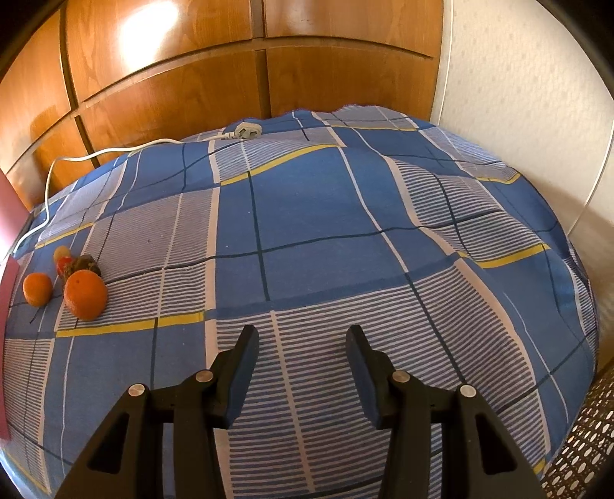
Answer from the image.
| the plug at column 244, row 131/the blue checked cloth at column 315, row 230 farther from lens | plug |
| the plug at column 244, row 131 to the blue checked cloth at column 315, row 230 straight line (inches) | 8 |
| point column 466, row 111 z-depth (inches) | 12 |
